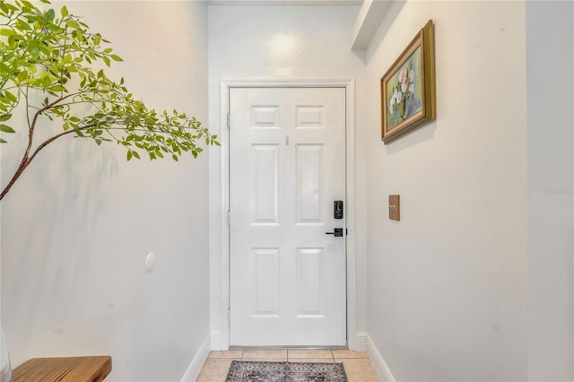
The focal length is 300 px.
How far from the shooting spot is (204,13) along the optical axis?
221 centimetres

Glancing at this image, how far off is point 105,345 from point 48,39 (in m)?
1.00

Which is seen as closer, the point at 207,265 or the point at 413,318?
the point at 413,318

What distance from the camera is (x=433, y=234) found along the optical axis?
1265 mm

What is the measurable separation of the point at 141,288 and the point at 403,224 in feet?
4.23

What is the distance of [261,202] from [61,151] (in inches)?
58.5

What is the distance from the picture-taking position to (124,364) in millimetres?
1179

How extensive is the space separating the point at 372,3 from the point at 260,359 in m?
2.42

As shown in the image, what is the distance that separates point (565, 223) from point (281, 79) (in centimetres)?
190

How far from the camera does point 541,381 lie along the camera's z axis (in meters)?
0.78

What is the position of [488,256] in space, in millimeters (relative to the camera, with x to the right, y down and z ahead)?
(613, 201, 924)

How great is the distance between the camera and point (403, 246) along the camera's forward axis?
5.19ft

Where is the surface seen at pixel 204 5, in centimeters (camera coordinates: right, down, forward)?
(-60, -134, 220)

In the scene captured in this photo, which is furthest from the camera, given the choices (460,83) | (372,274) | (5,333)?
(372,274)

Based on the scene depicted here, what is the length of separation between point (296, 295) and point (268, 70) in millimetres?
1707

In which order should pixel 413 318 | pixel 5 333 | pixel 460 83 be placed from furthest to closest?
pixel 413 318 > pixel 460 83 > pixel 5 333

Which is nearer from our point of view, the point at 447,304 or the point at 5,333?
the point at 5,333

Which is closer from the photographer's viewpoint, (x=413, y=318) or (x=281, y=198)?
(x=413, y=318)

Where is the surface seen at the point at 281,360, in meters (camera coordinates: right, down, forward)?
(-0.04, 1.20, 2.15)

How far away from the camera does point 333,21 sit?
89.3 inches

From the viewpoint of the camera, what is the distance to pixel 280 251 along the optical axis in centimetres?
229

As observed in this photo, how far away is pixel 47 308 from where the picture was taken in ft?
2.82

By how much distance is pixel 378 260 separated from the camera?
2004 millimetres
